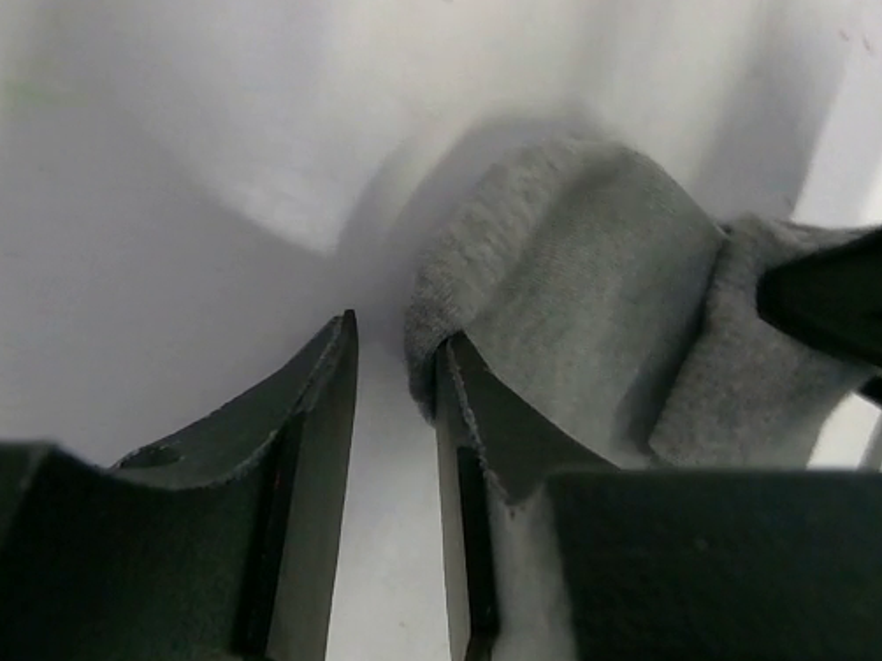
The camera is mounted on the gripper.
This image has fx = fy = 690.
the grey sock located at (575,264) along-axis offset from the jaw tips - 2.7 cm
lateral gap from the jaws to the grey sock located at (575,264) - Right 4.4 cm
